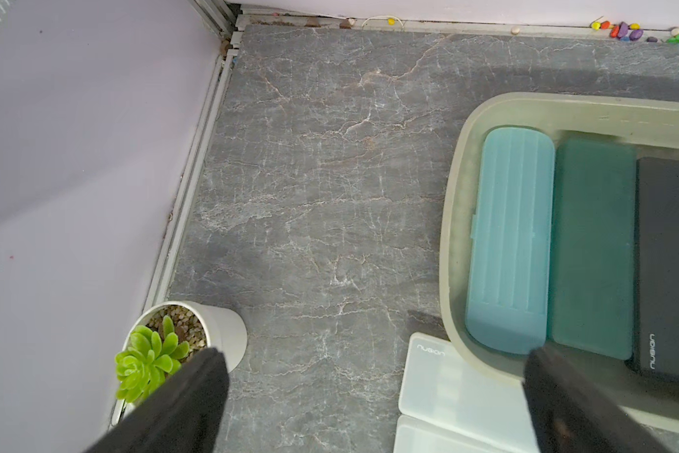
Report the distance the small succulent pot seen at x=184, y=342 lies ahead of the fingertips along the gripper's heading.
[A] 4.9 centimetres
[B] 13.9 centimetres
[C] 8.3 centimetres

[B]

Determine the axial distance between the fingertips and the olive-grey storage box seen at x=454, y=173.
[A] 23.4 centimetres
[B] 15.1 centimetres

[A]

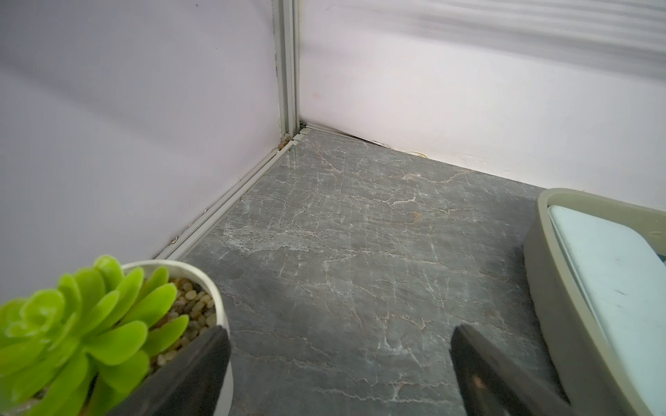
Report the distance the light blue case seen at x=612, y=274 lies ahead of the fingertips along the gripper's heading.
[A] 18.6 centimetres
[B] 39.7 centimetres
[C] 4.1 centimetres
[D] 8.7 centimetres

[D]

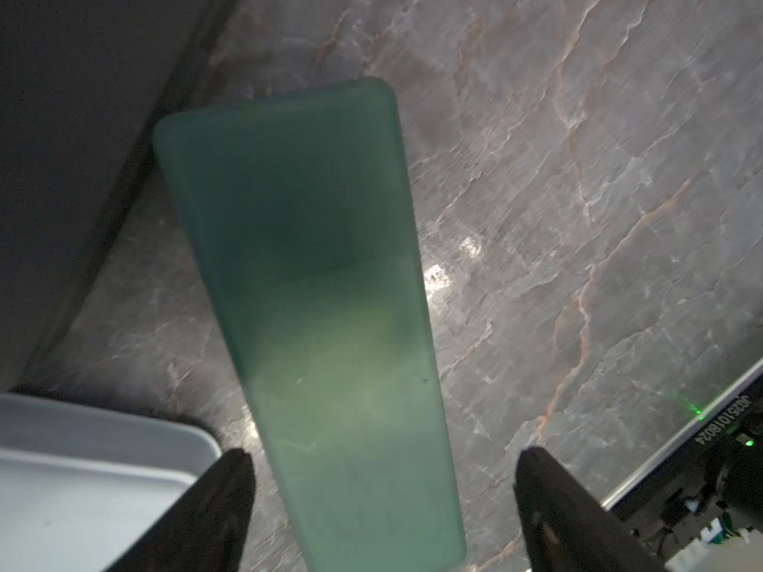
Report the distance the dark green pencil case seen at x=307, y=283 lies ahead of the fingertips along the gripper's heading.
[A] 3.6 centimetres
[B] 0.8 centimetres
[C] 1.7 centimetres
[D] 7.6 centimetres

[A]

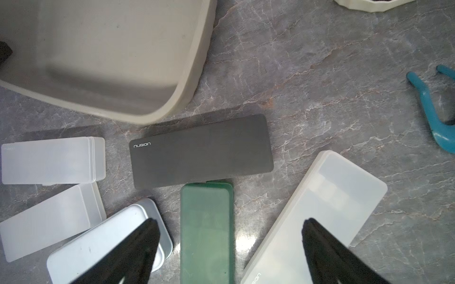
Report the distance the pale-blue case seen at x=105, y=241 lies ahead of the fingertips along the gripper's heading.
[A] 3.8 centimetres
[B] 7.5 centimetres

[B]

